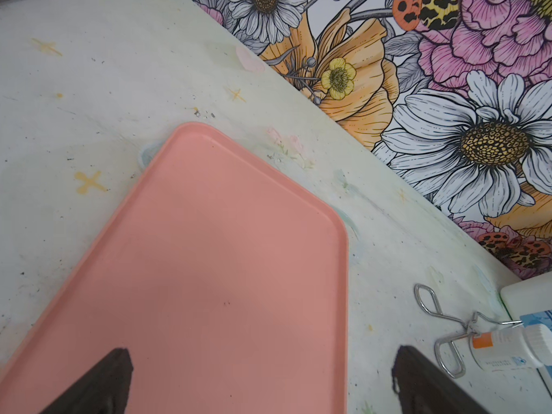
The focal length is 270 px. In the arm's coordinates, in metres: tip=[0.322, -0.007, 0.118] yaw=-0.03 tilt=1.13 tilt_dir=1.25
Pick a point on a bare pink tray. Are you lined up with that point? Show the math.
Bare pink tray: pixel (221, 248)
Spot straight below the gripper: (174, 382)
Gap right in the picture ≈ 0.025 m
Gap up in the picture ≈ 0.099 m
Picture right, in the arm's axes = (cos(yaw), sin(yaw)) = (cos(-0.03), sin(-0.03)) = (1.000, -0.030)
Picture up, in the arm's axes = (-sin(yaw), cos(yaw)) = (0.030, 1.000)
Move = gap right * picture right + gap up * picture up = 0.025 * (1.000, -0.030) + 0.099 * (0.030, 1.000) = (0.028, 0.098) m
New position = tip + move = (0.322, -0.007) + (0.028, 0.098) = (0.350, 0.091) m
Length of the move = sqrt(0.028^2 + 0.098^2) = 0.102 m
Lined up (within 0.02 m)? 0.102 >= 0.02, so no
